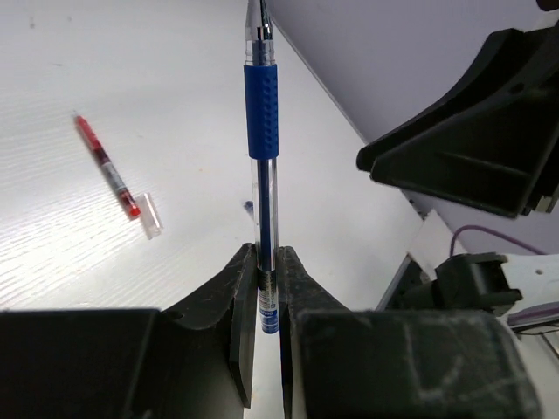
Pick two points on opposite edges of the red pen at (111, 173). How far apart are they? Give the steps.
Actual size ≈ 11.8 cm
Edges: (76, 115), (136, 216)
Apparent size = √((136 − 76)² + (216 − 115)²) = 117 px
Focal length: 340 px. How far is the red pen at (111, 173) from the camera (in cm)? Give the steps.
Depth = focal length × actual size / apparent size = 340 × 11.8 / 117 = 34.3 cm
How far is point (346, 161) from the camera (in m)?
0.61
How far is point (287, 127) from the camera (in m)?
0.55
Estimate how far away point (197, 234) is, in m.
0.36
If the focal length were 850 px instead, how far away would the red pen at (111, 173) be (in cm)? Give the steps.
Depth = focal length × actual size / apparent size = 850 × 11.8 / 117 = 85.7 cm
